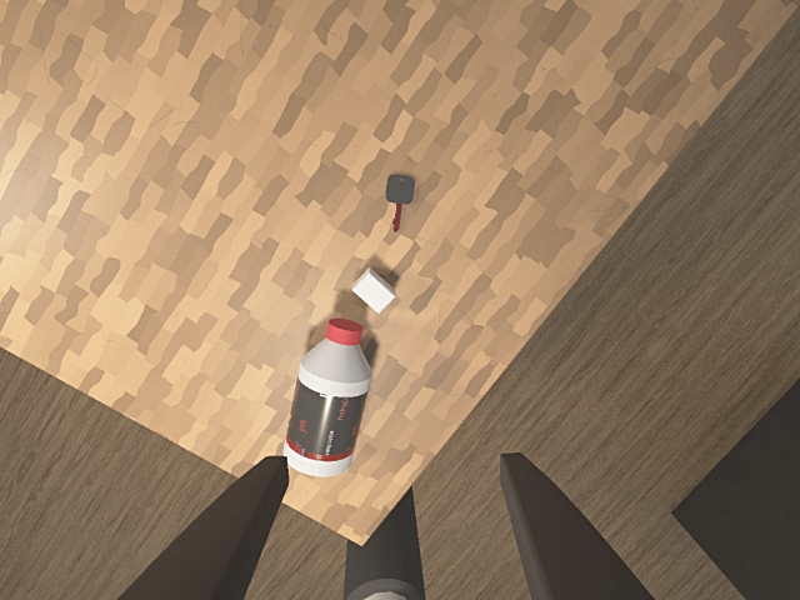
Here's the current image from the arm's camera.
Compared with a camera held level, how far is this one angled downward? Roughly 75°.
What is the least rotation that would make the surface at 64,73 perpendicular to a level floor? Roughly 90°.
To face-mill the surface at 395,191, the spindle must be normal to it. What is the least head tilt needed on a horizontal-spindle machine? Roughly 90°.
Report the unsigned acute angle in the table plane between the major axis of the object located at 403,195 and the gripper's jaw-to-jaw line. Roughly 81°.
